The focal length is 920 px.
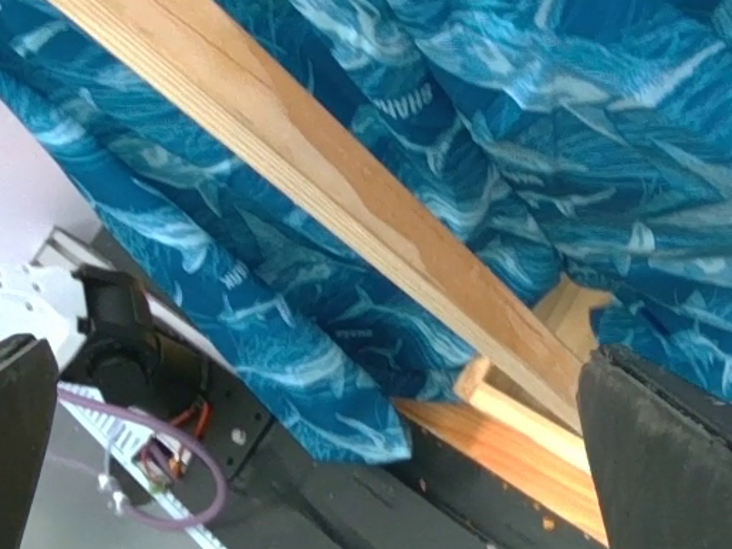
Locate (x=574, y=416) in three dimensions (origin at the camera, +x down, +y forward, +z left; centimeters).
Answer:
(6.0, 39.9, -8.8)

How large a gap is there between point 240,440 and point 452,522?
19.5cm

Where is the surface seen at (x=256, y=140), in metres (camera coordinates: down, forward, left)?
(-0.033, 0.225, 0.027)

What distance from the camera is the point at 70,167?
0.426 m

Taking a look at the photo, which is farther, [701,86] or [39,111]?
[39,111]

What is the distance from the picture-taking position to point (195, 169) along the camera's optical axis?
0.451 metres

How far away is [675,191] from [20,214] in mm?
776

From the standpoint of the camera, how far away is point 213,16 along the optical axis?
0.654 ft

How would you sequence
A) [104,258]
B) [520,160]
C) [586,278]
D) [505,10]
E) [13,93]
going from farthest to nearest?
[104,258], [586,278], [13,93], [520,160], [505,10]

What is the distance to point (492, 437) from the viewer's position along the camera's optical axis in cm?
61.9

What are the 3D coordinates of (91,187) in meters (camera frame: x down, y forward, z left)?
(-0.043, 0.438, 0.134)

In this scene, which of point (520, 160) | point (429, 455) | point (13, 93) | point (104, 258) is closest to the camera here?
point (520, 160)

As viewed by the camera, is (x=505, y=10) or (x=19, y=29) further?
(x=19, y=29)

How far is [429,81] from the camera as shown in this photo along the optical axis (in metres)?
0.320

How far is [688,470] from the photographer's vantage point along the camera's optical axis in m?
0.103

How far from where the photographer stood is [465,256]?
11.50 inches

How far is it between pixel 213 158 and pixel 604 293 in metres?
0.288

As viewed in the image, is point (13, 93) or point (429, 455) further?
point (429, 455)

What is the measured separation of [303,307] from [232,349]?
0.081m

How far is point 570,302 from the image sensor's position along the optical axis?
0.606m

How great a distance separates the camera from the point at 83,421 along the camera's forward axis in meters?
0.822

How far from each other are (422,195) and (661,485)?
291mm

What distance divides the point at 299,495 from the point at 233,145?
0.480 metres
